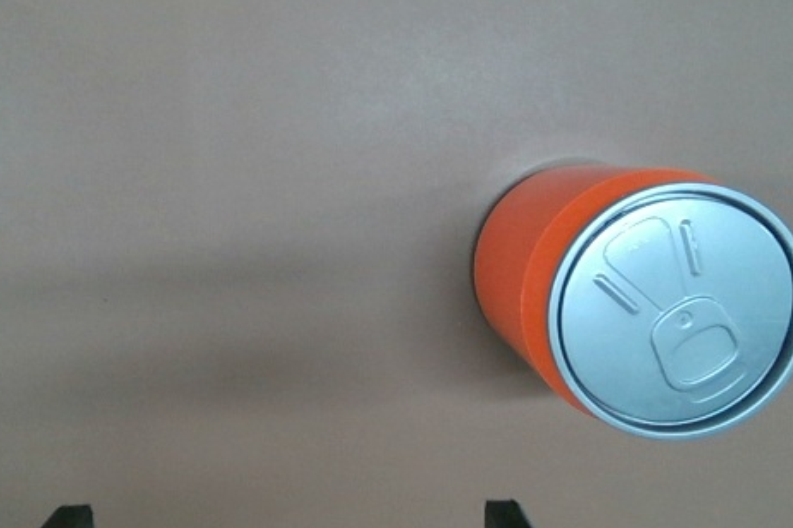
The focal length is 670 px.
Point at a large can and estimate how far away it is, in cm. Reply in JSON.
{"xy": [651, 292], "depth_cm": 41.3}
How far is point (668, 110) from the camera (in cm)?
58.5
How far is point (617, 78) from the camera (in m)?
0.581
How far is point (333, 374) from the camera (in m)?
0.635
